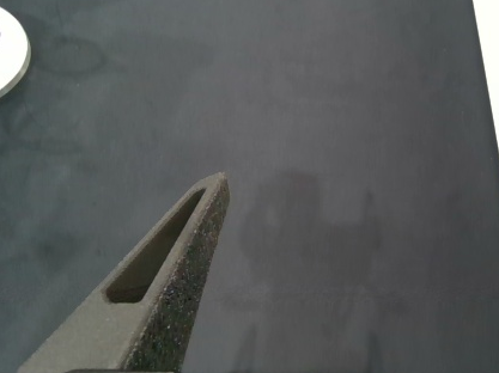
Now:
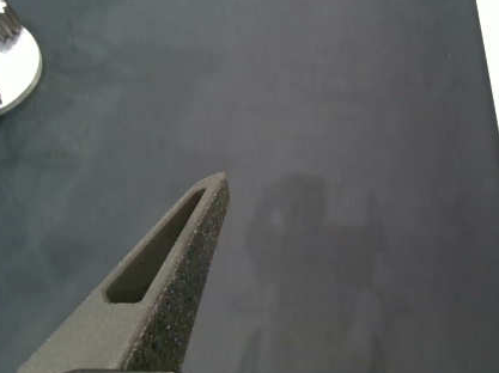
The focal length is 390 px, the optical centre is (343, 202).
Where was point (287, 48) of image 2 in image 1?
[282, 40]
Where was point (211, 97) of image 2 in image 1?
[204, 89]
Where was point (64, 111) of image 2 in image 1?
[54, 102]
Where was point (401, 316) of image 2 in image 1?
[396, 310]
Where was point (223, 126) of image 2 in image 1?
[217, 118]
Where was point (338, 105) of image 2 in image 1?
[333, 98]
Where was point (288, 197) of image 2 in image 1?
[283, 191]
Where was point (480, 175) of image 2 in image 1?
[476, 169]
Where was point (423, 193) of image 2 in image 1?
[418, 187]
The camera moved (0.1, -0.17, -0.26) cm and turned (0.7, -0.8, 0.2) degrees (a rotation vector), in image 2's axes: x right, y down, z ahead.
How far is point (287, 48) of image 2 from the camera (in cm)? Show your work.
Same point in image 1: (282, 40)
Lens distortion: small
With the camera's turn undone = (282, 40) rotated by (-0.7, 0.8, -0.2) degrees = (287, 46)
Parallax in y = 46 - 48 = -2 px, too small to triangulate
Depth ≈ 46.1 cm
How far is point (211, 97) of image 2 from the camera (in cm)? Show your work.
Same point in image 1: (204, 89)
Lens distortion: small
With the camera's turn undone = (204, 89) rotated by (-0.7, 0.8, -0.2) degrees = (210, 95)
Parallax in y = 95 - 97 = -2 px, too small to triangulate
Depth ≈ 41.8 cm
